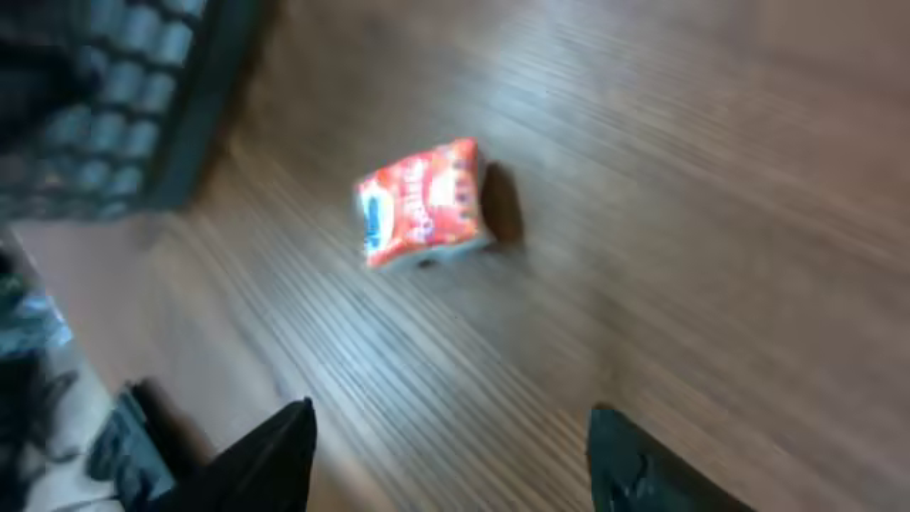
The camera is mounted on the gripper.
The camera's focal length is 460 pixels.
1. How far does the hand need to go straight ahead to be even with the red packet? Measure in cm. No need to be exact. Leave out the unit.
14
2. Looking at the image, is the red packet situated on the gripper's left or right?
left
